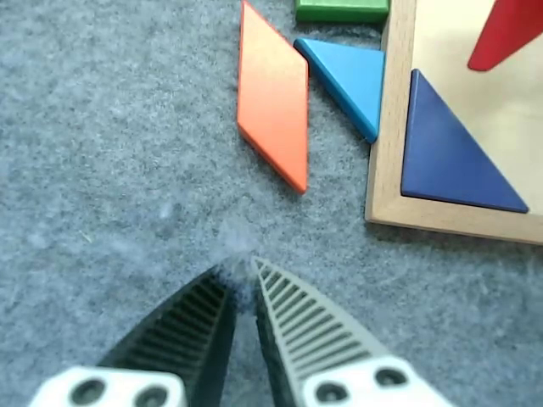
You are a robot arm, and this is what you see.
quick q: pixel x=530, y=217 under 20 centimeters from the cam? Write 1 for yes and 0 for no. Answer: 1
What is the distance between the camera and pixel x=327, y=281? Roughly is fine. Answer: 14 centimeters
Can you tell how far pixel x=68, y=332 is from the camera? Roughly is fine. Answer: 13 centimeters
